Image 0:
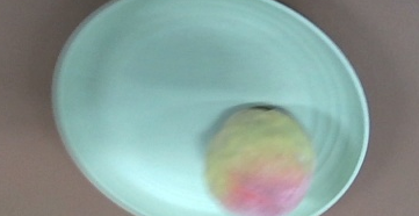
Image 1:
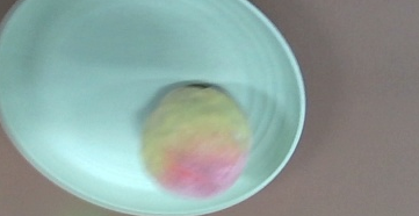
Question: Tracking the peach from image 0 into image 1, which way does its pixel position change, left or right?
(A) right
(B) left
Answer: B

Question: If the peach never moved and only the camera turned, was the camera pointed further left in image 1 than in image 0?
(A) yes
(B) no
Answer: B

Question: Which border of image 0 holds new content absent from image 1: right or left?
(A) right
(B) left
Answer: B

